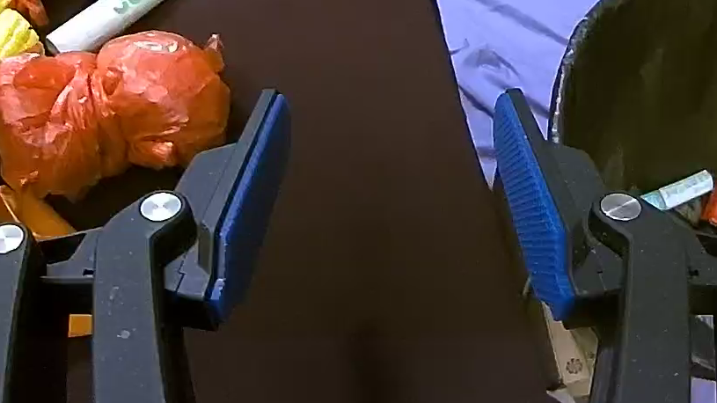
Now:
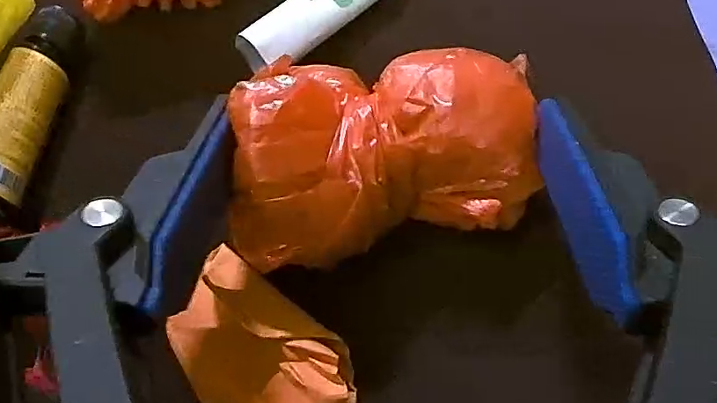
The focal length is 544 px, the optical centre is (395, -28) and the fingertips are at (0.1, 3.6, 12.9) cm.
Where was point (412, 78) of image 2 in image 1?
[112, 53]
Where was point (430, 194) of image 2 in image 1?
[133, 142]
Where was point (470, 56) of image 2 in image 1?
[157, 36]
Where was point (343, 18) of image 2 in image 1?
[121, 22]
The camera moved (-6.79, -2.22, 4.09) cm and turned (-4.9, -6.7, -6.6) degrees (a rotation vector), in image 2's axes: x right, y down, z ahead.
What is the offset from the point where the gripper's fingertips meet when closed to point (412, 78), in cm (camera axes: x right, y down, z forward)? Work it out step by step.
In image 1: (112, 53)
Lens distortion: too large to triangulate
Depth ≈ 11.5 cm
Right of the camera = (x - centre x) * depth / focal length = (412 - 395) * 11.5 / 544 = 0.4 cm
Down from the camera = (y - centre y) * depth / focal length = (78 - (-28)) * 11.5 / 544 = 2.2 cm
From the fingertips = (right, down, depth) - fingertips = (0.4, 2.2, 11.5) - (0.1, 3.6, 12.9) = (0.3, -1.4, -1.4) cm
Would closing now pinch that exact spot? maybe
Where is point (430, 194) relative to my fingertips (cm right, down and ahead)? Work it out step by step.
In image 1: (133, 142)
Lens distortion: too large to triangulate
Depth ≈ 10.9 cm
Right of the camera ≈ 0.8 cm
Down from the camera ≈ 4.7 cm
From the fingertips = (right, down, depth) - fingertips = (0.8, 4.7, 10.9) - (0.1, 3.6, 12.9) = (0.7, 1.1, -2.0) cm
Would closing now pinch that exact spot? yes
